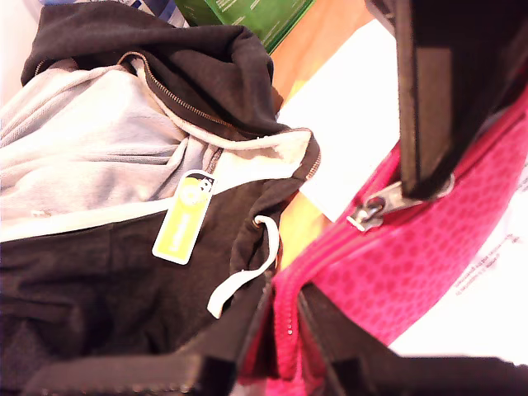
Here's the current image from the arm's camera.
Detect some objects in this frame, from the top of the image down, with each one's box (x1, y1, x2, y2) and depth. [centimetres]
- black and gray hoodie: [0, 2, 320, 394]; 36.5 cm
- white paper sheet: [278, 21, 399, 221]; 39.3 cm
- white paper sheet: [391, 163, 528, 364]; 25.8 cm
- yellow and white tag: [152, 170, 214, 265]; 37.3 cm

